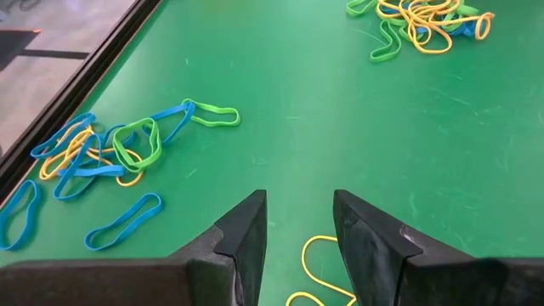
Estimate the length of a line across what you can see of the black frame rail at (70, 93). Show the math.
Actual size ≈ 3.0 cm
Endpoints: (63, 87), (81, 102)
Apparent size = sqrt((81 - 63)^2 + (102 - 87)^2) = 23 px
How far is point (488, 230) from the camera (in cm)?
20.8
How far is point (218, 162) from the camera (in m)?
0.280
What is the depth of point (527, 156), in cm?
23.2
